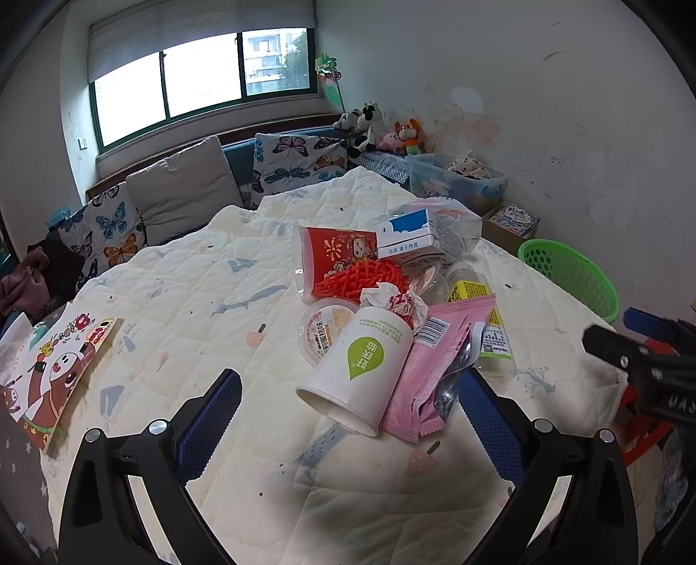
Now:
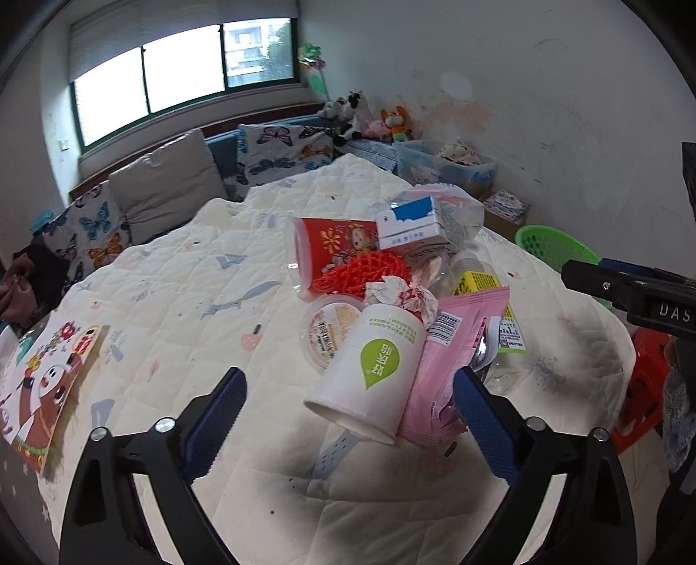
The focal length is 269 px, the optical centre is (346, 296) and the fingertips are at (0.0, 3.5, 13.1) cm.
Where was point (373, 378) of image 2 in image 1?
[357, 371]
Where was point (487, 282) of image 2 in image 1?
[478, 291]
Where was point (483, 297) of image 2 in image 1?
[471, 304]
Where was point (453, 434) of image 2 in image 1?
[433, 431]
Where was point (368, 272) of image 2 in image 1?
[365, 278]
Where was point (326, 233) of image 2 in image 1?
[328, 242]
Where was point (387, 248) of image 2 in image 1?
[385, 257]
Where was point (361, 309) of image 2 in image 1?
[355, 311]
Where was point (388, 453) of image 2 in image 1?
[373, 446]
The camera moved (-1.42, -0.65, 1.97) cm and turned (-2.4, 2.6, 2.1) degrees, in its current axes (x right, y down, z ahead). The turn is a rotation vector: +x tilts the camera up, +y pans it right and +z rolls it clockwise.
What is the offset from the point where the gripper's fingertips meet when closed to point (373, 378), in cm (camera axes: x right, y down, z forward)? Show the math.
In image 1: (357, 371)
Lens distortion: small
Corrected for the turn = (357, 371) rotated by (2.4, -2.6, -2.1) degrees = (347, 359)
Parallax in x = 347 - 373 = -26 px
Pixels from centre = 347 - 346 = 1 px
Depth = (focal length * move right - pixels from centre * move ahead) / parallax = (269 * (-1.42) - 1 * 1.97) / (-26) = (-381.98 - 1.97) / (-26) = -383.95 / (-26) = 14.8 cm
Right of the camera ~ 1.5 cm
Down from the camera ~ 4.7 cm
From the fingertips = (right, down, depth) - fingertips = (1.5, 4.7, 14.8) - (0.0, 3.5, 13.1) = (1.5, 1.2, 1.7) cm
Between the fingers? maybe
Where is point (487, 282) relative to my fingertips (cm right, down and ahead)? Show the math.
In image 1: (478, 291)
Lens distortion: too large to triangulate
Estimated depth ~ 22.9 cm
Right of the camera ~ 13.3 cm
Down from the camera ~ -1.3 cm
From the fingertips = (right, down, depth) - fingertips = (13.3, -1.3, 22.9) - (0.0, 3.5, 13.1) = (13.3, -4.8, 9.8) cm
Between the fingers? no
